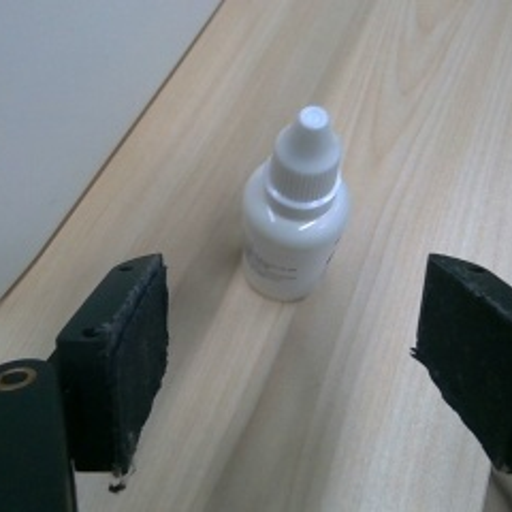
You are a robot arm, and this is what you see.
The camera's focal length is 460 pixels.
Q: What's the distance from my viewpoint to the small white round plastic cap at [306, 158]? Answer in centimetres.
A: 10.8 cm
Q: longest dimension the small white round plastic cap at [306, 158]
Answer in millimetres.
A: 24 mm
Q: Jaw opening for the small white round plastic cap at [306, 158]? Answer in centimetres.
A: 1.6 cm
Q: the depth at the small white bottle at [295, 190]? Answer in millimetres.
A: 116 mm
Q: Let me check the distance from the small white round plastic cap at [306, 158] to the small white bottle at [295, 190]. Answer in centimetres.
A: 1.0 cm
